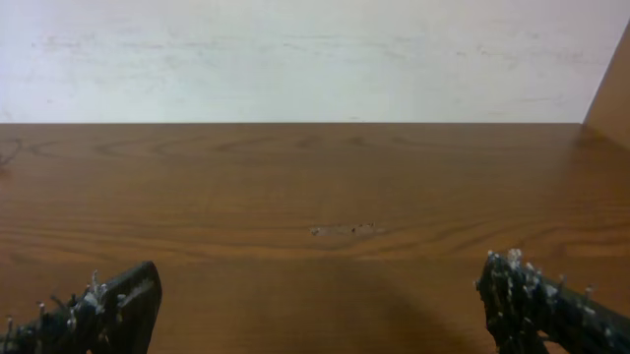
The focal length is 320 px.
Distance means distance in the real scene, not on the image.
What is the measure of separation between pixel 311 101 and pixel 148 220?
0.35 metres

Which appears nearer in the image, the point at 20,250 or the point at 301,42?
the point at 20,250

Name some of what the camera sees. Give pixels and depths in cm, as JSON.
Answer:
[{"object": "faint pale scuff", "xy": [342, 229], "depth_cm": 36.0}]

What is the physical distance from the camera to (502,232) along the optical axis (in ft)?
1.18

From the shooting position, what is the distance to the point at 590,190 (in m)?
0.43

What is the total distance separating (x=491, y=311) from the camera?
9.0cm

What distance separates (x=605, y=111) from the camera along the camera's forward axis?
0.58 metres

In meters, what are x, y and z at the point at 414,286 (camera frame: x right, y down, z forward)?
(0.095, 0.103, 0.295)

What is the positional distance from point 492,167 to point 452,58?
211 millimetres

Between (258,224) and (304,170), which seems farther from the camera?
(304,170)

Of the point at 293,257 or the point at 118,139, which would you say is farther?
the point at 118,139

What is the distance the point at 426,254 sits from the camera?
32.9 cm

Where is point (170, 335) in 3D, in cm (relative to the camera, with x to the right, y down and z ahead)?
(-11.2, 12.8, 25.2)

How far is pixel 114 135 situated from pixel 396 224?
1.646 ft

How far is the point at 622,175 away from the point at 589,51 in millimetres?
240

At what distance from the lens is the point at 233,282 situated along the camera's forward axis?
0.973ft

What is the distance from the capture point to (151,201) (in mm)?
402

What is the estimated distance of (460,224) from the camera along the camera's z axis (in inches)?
14.54
